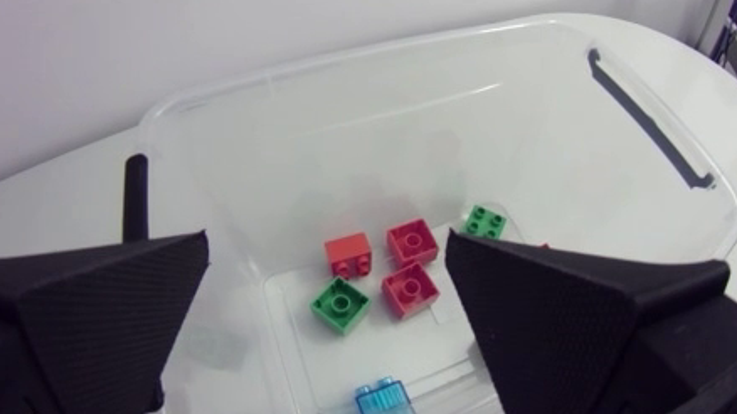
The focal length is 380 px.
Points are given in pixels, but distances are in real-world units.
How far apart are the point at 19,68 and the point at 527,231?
21.98 inches

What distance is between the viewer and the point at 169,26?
33.5 cm

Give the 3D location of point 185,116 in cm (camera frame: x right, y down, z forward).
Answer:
(-9.0, -4.3, 16.9)

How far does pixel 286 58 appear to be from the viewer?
1.451ft

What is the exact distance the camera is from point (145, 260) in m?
0.069

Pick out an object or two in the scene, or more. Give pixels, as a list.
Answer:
- clear container (310,90)

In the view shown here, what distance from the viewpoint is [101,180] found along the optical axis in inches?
13.85

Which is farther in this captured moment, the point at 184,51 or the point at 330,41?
the point at 330,41

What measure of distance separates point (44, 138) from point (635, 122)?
601 mm

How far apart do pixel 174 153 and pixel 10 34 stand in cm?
31.4

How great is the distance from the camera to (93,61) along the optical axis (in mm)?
317

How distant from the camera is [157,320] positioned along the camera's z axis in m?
0.074

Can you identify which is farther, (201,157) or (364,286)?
(364,286)

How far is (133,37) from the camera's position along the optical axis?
0.323 meters

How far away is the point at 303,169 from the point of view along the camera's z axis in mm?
226

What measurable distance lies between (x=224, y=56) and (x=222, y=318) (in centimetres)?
33.1

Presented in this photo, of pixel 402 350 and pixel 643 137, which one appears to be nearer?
pixel 643 137

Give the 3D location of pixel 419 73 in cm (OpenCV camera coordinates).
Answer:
(3.0, -7.5, 20.6)
